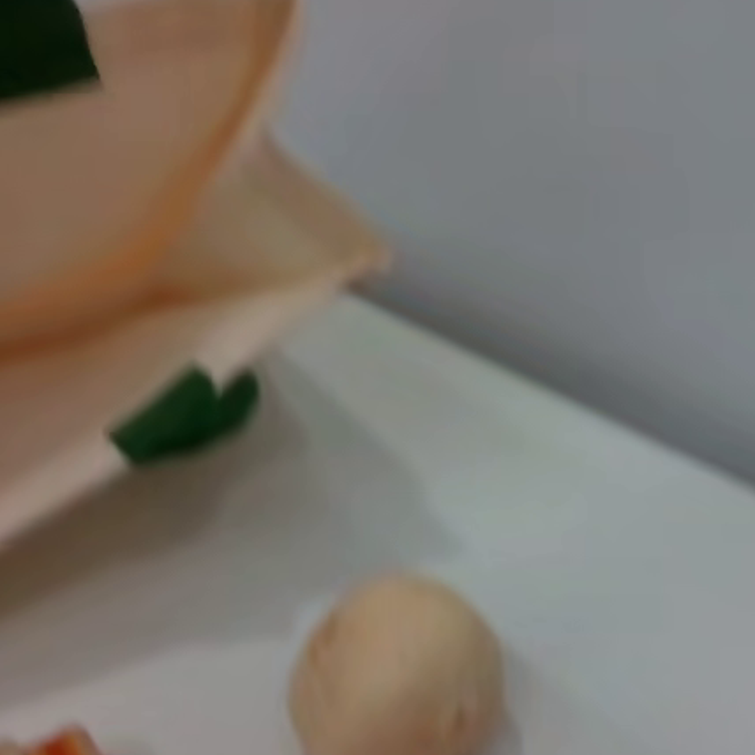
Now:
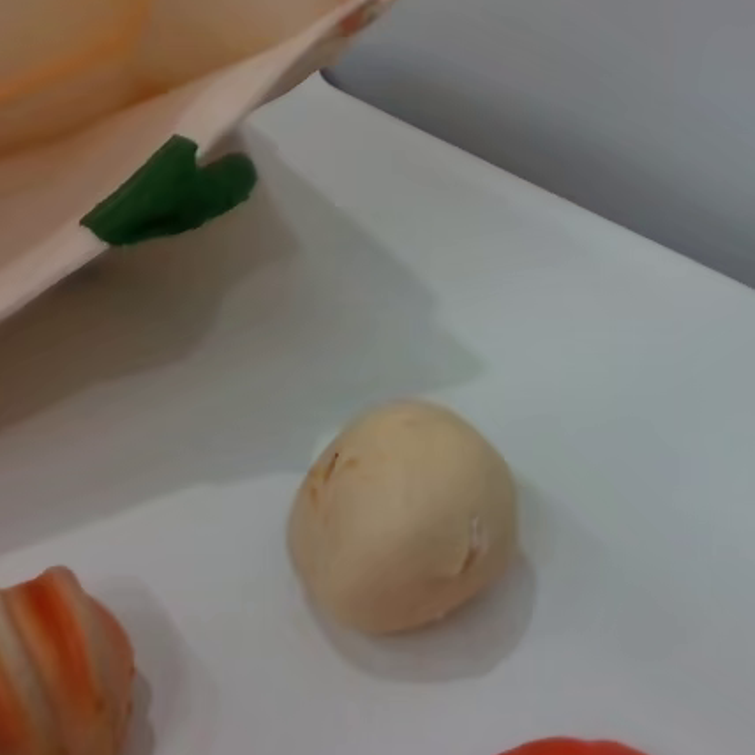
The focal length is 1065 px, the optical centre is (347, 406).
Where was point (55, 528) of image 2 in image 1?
[67, 692]
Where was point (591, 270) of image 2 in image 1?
[566, 451]
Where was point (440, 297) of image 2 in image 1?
[427, 474]
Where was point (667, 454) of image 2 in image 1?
[639, 622]
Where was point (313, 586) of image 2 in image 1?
[311, 746]
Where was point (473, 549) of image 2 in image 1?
[461, 710]
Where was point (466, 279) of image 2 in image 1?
[451, 458]
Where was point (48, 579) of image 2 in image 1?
[66, 738]
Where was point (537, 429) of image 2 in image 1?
[518, 598]
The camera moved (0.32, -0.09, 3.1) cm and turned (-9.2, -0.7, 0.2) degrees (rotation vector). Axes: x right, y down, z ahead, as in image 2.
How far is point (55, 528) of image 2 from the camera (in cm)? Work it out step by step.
In image 1: (67, 692)
Lens distortion: small
Corrected for the turn = (67, 692) rotated by (9.2, 0.7, -0.2) degrees = (90, 515)
Shift in x = 90 - 55 = 35 px
Pixels from centre = 90 - 347 = -257 px
Depth = (focal length * move right - pixels from centre * move ahead) / shift = (1065 * 0.32 - (-257) * 3.1) / 35 = (340.8 - (-796.7)) / 35 = 1137.5 / 35 = 32.5 cm
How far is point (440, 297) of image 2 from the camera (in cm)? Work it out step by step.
In image 1: (427, 474)
Lens distortion: small
Corrected for the turn = (427, 474) rotated by (9.2, 0.7, -0.2) degrees = (440, 302)
Shift in y = 302 - 297 = 5 px, too small to triangulate
Estimated depth ≈ 39.3 cm
